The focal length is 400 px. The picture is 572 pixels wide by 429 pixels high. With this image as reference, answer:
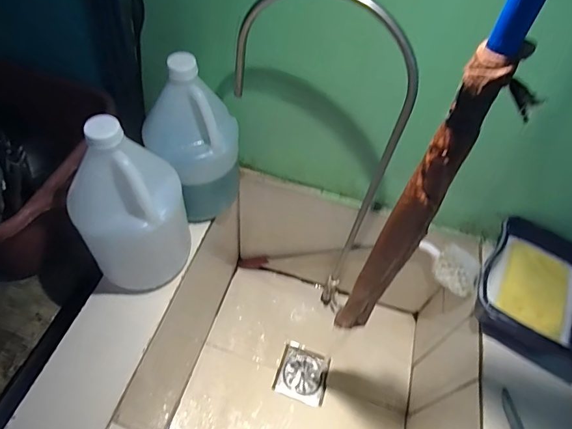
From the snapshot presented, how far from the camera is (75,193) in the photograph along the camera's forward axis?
0.525 metres

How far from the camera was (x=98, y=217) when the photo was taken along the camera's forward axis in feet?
1.778

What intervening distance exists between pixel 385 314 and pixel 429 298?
117 mm

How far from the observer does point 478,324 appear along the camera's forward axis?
707 millimetres

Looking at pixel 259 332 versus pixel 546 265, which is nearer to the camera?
pixel 546 265

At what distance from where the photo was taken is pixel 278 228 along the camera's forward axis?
1.052 metres

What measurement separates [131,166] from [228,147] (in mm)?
187

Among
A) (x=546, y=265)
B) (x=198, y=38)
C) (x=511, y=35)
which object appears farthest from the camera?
(x=546, y=265)

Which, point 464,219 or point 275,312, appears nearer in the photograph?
point 464,219

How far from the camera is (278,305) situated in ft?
3.505

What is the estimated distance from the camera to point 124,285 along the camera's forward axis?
25.08 inches

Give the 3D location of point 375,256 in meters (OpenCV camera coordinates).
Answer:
(0.110, 0.052, 0.507)

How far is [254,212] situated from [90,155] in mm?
583

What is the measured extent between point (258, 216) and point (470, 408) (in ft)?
1.990

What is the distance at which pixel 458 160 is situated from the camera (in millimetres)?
350

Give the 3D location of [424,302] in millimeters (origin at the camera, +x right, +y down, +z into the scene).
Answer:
(350, 221, 1046)

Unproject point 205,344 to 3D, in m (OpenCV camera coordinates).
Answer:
(-0.197, 0.316, 1.003)

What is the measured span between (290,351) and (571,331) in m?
0.592

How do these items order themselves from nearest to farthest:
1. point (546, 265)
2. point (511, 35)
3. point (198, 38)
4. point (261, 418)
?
point (511, 35) < point (198, 38) < point (546, 265) < point (261, 418)

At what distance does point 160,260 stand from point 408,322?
68.8cm

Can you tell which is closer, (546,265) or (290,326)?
(546,265)

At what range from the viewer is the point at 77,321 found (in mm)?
629

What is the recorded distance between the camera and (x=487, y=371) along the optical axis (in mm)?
641
